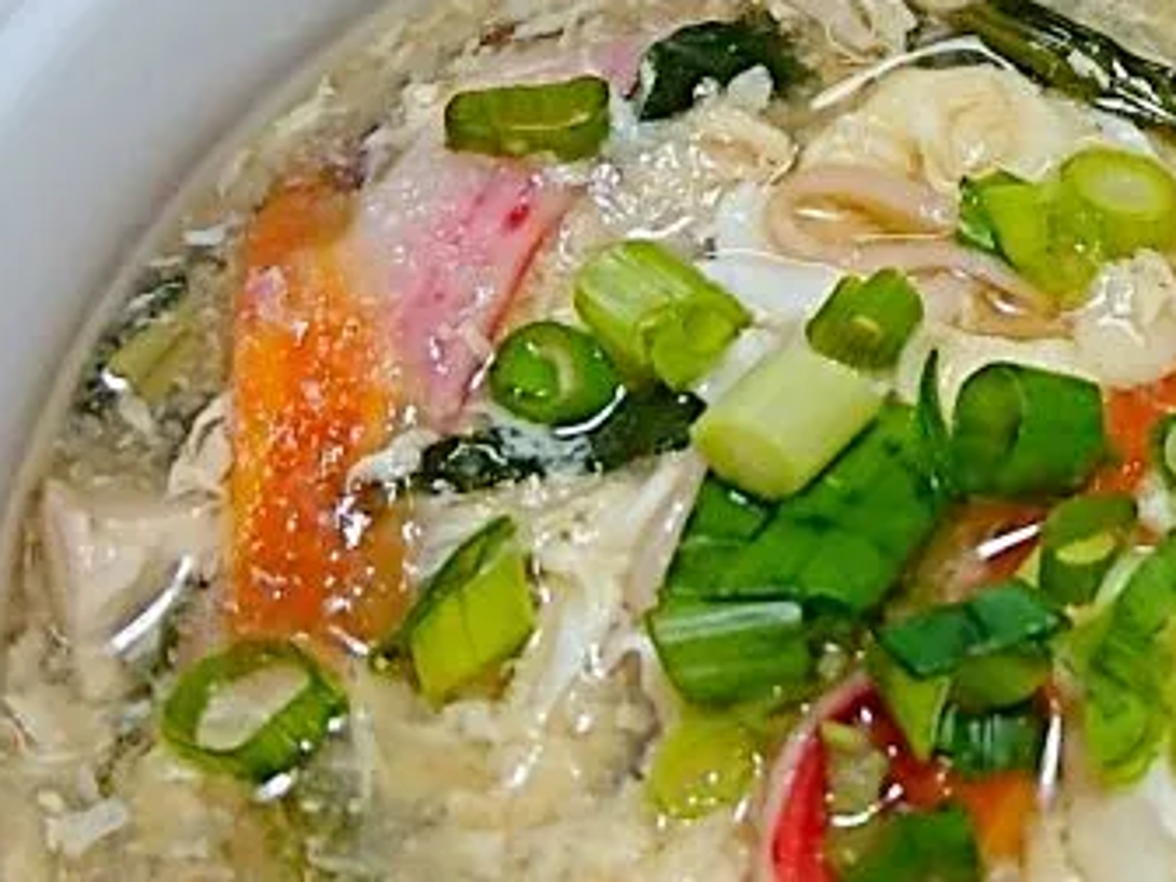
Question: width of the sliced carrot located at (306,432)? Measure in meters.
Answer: My estimate is 0.009 metres.

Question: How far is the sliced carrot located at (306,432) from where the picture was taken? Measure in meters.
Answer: Around 0.261 metres.

